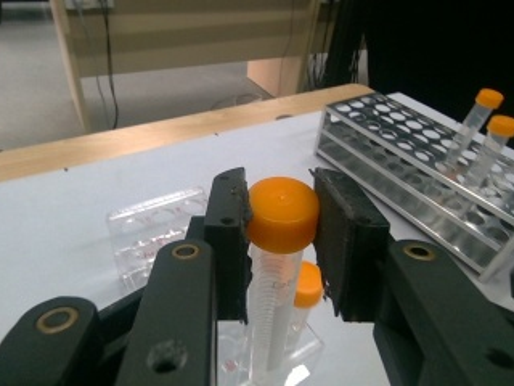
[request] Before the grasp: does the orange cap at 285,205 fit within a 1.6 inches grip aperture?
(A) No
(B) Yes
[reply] B
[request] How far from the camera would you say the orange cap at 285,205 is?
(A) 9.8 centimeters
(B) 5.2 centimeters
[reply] A
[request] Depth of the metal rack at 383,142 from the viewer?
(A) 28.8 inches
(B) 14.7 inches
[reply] B
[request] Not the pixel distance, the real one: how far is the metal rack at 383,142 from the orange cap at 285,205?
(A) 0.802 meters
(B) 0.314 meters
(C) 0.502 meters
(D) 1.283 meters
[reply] B
